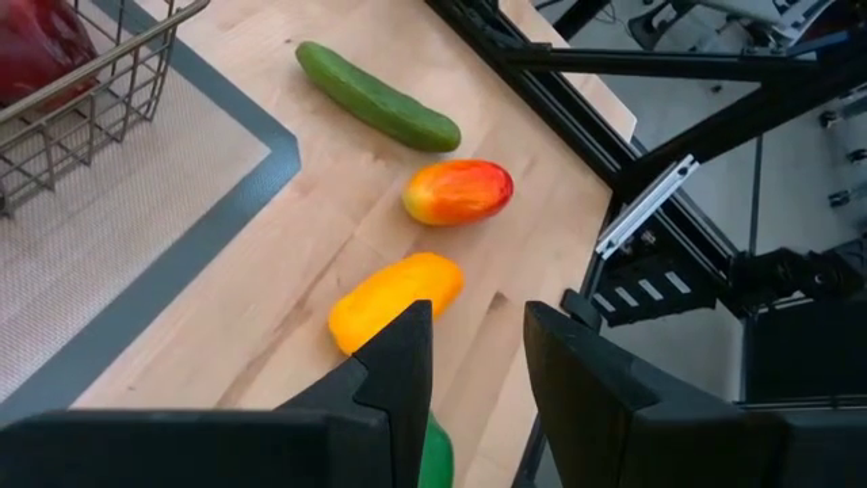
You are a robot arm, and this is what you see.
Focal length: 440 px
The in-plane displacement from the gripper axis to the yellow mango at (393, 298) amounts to 4.1 centimeters to the left and 8.4 centimeters down.
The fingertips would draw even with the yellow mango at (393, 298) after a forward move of 18.2 centimeters.
